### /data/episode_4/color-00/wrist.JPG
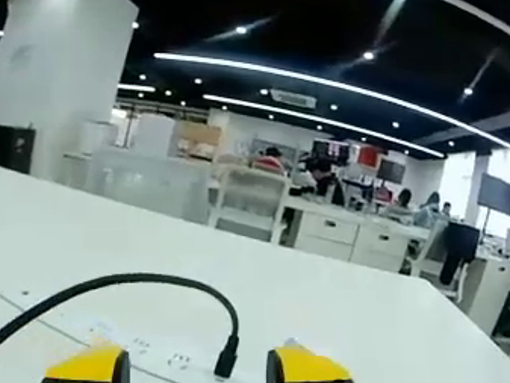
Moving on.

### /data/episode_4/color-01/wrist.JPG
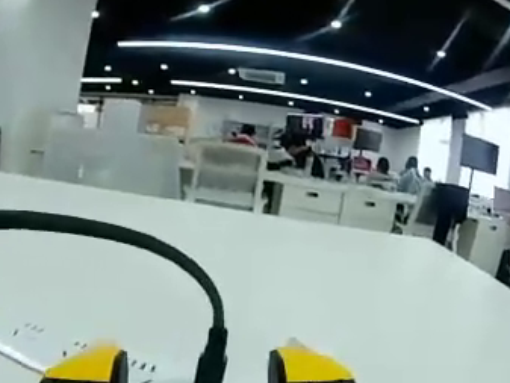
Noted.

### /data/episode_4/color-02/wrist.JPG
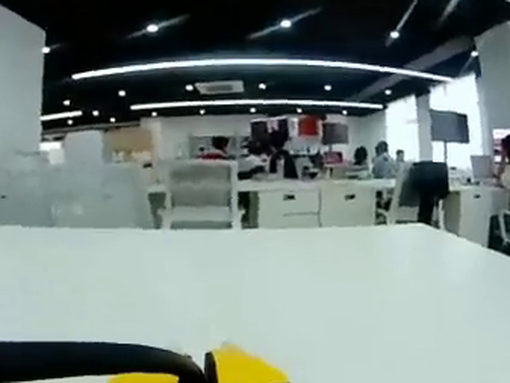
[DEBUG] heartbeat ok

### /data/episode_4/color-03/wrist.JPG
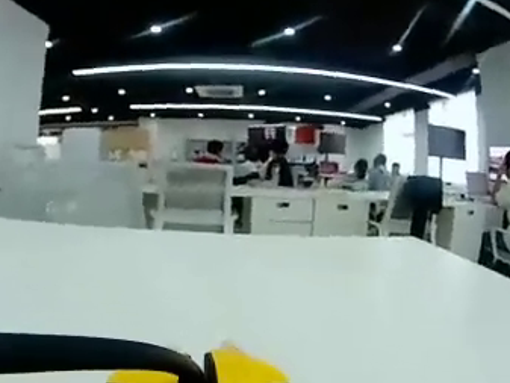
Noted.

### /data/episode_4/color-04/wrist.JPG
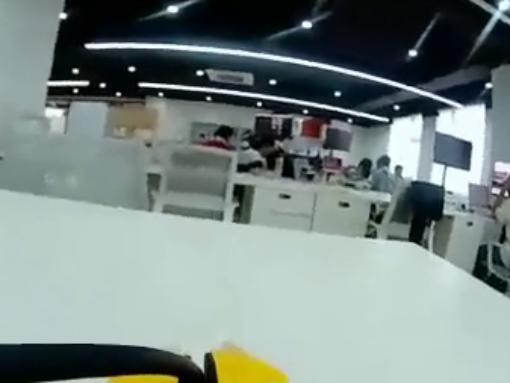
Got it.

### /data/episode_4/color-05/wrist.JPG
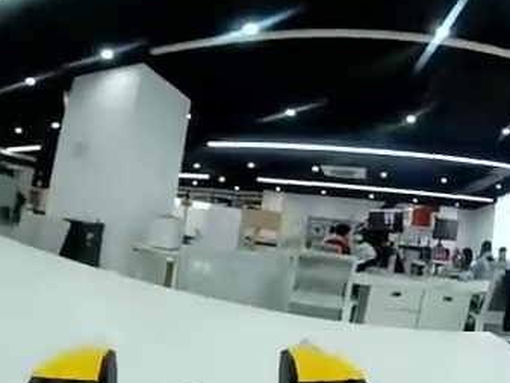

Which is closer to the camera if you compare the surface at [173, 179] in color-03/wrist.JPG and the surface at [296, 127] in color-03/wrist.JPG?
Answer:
The surface at [173, 179] in color-03/wrist.JPG
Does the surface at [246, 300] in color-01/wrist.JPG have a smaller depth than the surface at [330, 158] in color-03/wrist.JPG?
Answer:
Yes
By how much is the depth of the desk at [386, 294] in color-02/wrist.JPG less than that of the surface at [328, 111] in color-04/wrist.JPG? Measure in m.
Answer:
5.08 metres
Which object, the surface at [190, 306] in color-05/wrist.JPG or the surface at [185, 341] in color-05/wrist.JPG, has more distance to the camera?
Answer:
The surface at [190, 306] in color-05/wrist.JPG
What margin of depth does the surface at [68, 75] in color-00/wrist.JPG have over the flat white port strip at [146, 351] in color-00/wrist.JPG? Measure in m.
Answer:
About 2.12 metres
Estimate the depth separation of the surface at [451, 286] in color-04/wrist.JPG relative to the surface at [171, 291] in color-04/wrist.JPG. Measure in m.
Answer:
About 0.12 metres
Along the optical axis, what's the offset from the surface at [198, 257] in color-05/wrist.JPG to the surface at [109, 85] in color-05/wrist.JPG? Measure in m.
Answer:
About 1.73 metres
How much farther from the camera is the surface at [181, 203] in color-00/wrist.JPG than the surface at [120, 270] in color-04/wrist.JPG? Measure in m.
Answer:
0.77 metres
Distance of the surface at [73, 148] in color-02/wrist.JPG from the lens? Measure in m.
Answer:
About 1.95 metres
